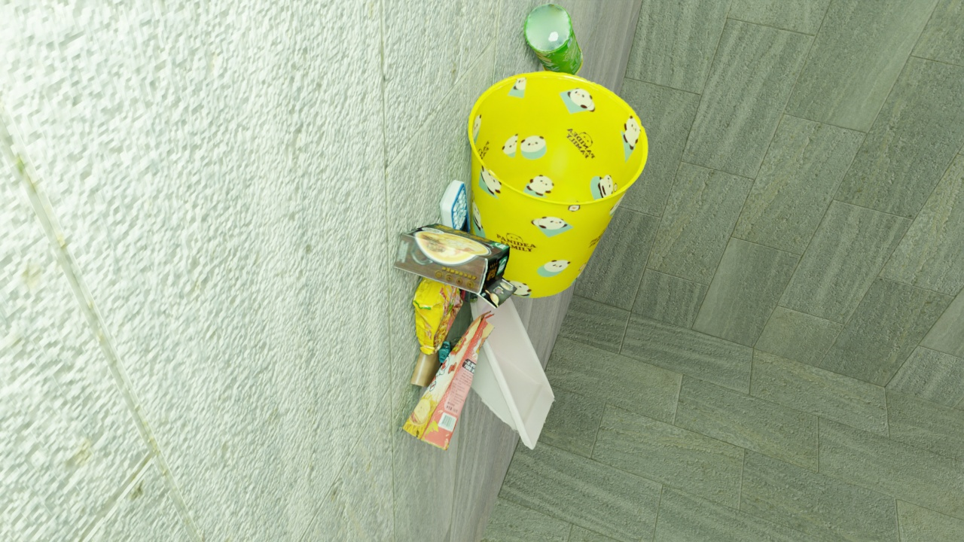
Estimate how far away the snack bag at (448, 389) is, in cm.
101.1
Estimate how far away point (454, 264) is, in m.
0.77
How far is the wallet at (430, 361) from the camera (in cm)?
102.7
